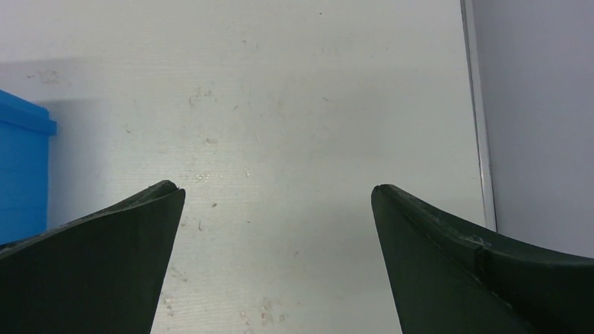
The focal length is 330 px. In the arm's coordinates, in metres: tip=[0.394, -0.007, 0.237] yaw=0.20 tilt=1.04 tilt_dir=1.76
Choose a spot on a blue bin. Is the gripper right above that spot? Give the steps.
Blue bin: pixel (8, 126)
Spot straight below the gripper: (274, 199)
Error right in the image ≈ -0.254 m
Error up in the image ≈ 0.067 m
Image right, in the arm's axes = (cos(yaw), sin(yaw)) = (cos(0.20), sin(0.20)) = (0.980, 0.199)
Image up, in the arm's axes = (-sin(yaw), cos(yaw)) = (-0.199, 0.980)
Move = error right · image right + error up · image up = -0.254 · (0.980, 0.199) + 0.067 · (-0.199, 0.980) = (-0.262, 0.015) m
Goal = tip + move = (0.394, -0.007) + (-0.262, 0.015) = (0.132, 0.008) m
Length of the move = √((-0.262)² + 0.015²) = 0.262 m
Lined up (within 0.02 m)? 0.262 ≥ 0.02, so no
